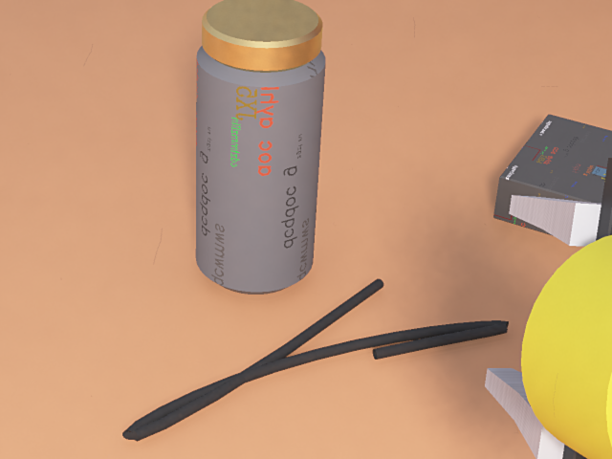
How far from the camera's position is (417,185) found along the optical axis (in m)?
0.750

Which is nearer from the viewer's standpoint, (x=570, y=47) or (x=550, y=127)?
(x=550, y=127)

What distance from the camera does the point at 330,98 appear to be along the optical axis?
83.5cm

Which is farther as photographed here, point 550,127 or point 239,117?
point 550,127

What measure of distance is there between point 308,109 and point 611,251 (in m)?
0.278

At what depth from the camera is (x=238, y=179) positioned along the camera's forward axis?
2.008 feet

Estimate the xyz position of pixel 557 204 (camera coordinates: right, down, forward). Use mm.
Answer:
(72, -7, 373)

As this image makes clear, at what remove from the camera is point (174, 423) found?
0.569m

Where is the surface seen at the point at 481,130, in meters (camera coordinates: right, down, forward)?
(0.108, -0.061, 0.809)

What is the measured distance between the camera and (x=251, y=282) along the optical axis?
64.3cm

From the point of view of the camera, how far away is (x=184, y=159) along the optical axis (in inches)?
30.01

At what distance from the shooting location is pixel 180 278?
0.663 m

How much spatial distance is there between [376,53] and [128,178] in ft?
0.757

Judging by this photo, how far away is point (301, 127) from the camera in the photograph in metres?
0.604

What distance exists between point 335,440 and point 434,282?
0.132 meters

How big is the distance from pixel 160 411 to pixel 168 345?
53 mm

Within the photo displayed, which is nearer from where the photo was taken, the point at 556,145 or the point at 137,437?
the point at 137,437
